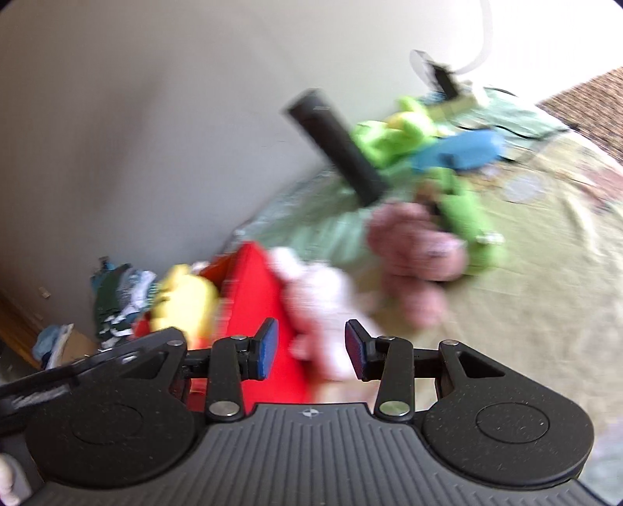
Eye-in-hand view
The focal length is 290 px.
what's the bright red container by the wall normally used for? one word storage
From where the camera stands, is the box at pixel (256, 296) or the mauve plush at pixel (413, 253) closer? the mauve plush
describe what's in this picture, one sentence A black gripper faces a blurry, tilted scene of colorful plush toys, a red box and a black cylinder on a pale patterned cover next to a plain wall.
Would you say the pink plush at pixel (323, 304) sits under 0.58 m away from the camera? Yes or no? yes
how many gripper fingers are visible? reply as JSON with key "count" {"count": 2}
